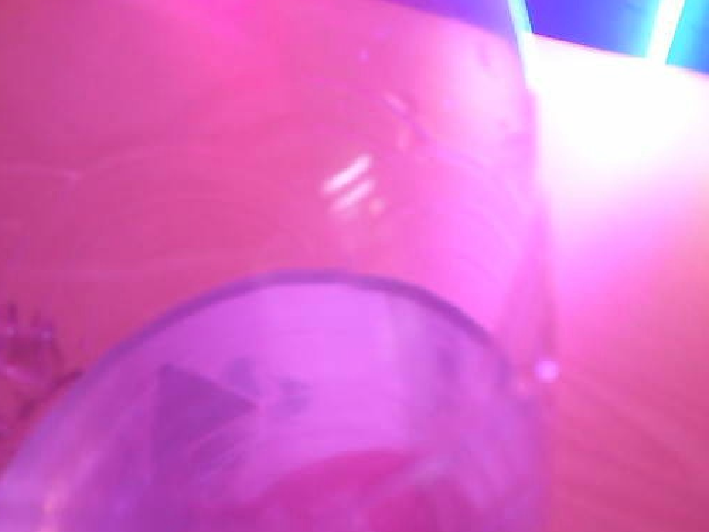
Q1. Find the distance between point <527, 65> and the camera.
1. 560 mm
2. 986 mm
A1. 1. 560 mm

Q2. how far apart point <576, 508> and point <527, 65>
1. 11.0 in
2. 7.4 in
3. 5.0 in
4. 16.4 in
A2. 4. 16.4 in

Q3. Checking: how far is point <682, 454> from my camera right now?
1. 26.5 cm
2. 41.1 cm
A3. 1. 26.5 cm

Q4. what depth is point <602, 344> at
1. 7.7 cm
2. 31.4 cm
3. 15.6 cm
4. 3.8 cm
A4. 2. 31.4 cm

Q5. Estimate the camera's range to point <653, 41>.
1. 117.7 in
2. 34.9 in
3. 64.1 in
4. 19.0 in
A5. 3. 64.1 in

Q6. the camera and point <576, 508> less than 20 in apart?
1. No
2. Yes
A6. 2. Yes

